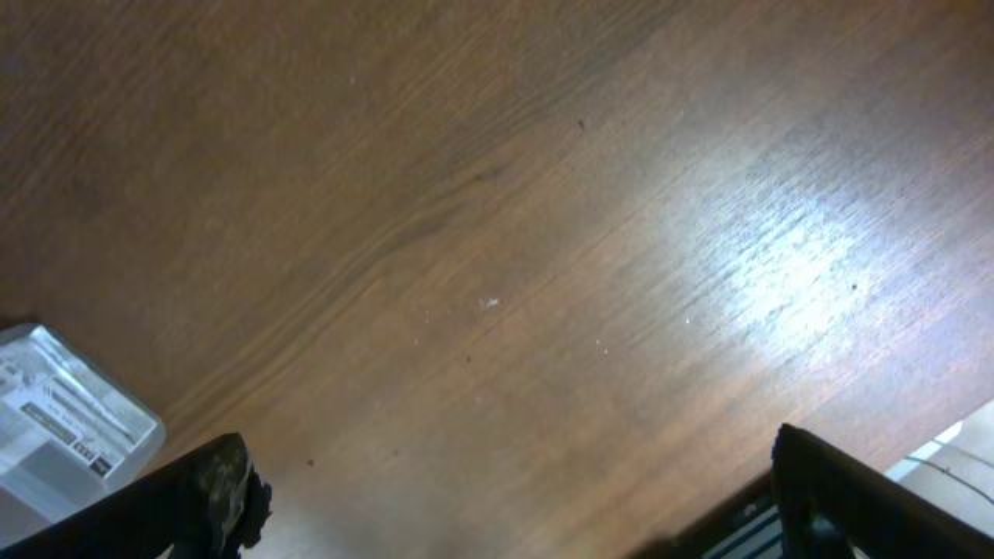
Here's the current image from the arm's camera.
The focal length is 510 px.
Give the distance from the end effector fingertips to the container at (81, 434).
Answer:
29.9 cm
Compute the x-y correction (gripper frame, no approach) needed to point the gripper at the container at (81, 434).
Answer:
23.1 cm left, 12.4 cm down
